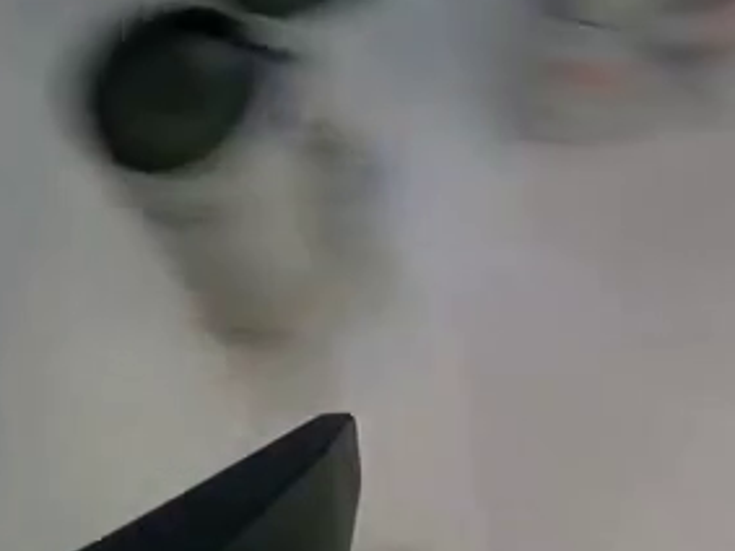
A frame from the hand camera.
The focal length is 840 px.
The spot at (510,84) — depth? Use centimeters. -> roughly 42.9 centimeters
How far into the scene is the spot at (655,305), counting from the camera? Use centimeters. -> roughly 38.5 centimeters
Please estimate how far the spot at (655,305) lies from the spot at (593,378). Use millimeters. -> roughly 48 millimeters
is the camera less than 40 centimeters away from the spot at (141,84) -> yes
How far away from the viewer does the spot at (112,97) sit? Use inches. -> roughly 9.6 inches
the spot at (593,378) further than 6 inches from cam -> yes
